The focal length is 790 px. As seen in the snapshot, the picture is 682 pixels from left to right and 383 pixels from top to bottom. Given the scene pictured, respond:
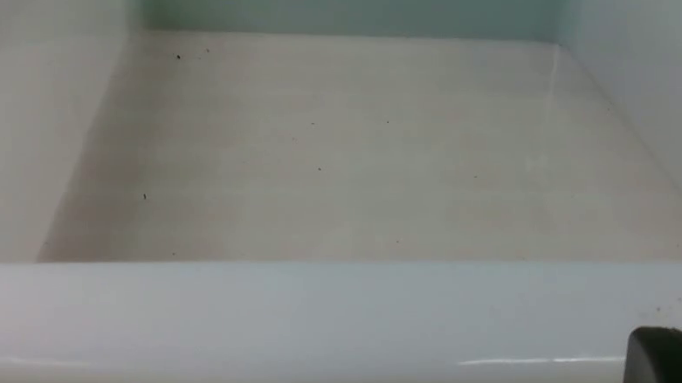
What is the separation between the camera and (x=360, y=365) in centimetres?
13.1

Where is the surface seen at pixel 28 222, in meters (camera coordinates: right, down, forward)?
(-0.136, 0.013, 0.356)

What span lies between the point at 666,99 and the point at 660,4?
6.1 centimetres

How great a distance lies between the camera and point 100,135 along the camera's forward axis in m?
0.454

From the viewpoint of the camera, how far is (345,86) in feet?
1.746

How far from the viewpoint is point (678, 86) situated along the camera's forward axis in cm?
45.9

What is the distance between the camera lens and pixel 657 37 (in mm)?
482

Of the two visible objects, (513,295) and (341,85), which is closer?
(513,295)

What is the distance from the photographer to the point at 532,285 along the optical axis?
0.144 metres

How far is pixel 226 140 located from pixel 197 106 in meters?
0.045

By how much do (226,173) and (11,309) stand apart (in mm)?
295

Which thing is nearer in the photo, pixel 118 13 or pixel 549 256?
pixel 549 256

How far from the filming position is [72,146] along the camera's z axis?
424mm

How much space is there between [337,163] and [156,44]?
19.2cm

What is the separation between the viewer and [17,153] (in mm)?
345

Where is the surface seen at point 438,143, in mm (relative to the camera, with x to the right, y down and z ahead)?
(60, -29, 477)

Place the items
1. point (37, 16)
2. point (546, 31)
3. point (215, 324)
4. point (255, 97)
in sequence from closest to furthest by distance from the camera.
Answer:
point (215, 324)
point (37, 16)
point (255, 97)
point (546, 31)

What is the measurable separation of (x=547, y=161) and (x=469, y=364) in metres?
0.354

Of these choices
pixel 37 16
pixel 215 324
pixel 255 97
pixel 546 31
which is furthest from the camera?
pixel 546 31

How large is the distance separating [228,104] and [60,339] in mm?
373

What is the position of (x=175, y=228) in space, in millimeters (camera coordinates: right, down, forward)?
(-80, 18, 387)

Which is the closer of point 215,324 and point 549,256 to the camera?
point 215,324

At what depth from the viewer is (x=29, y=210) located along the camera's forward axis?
35.9cm
